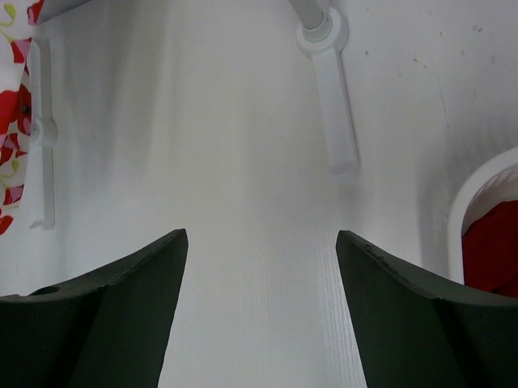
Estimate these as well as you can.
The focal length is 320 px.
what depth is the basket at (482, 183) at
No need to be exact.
approximately 24 centimetres

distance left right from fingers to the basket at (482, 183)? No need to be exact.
right: 18 centimetres

